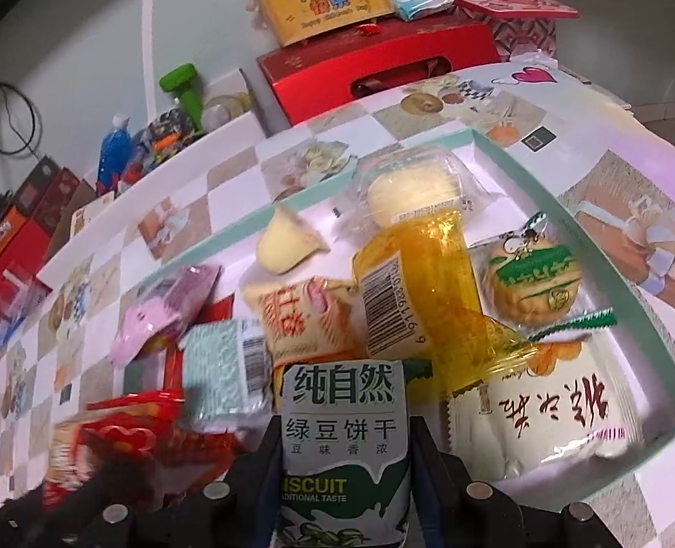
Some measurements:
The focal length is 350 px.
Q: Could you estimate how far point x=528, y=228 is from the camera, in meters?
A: The camera is 0.168 m from point x=528, y=228.
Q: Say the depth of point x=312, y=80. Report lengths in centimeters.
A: I'd say 40.8 cm.
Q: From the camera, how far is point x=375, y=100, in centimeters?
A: It's 34.9 cm away.
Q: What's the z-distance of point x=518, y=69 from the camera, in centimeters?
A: It's 32.7 cm away.
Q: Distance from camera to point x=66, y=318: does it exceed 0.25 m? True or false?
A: True.
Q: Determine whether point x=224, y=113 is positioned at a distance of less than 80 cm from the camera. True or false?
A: True.
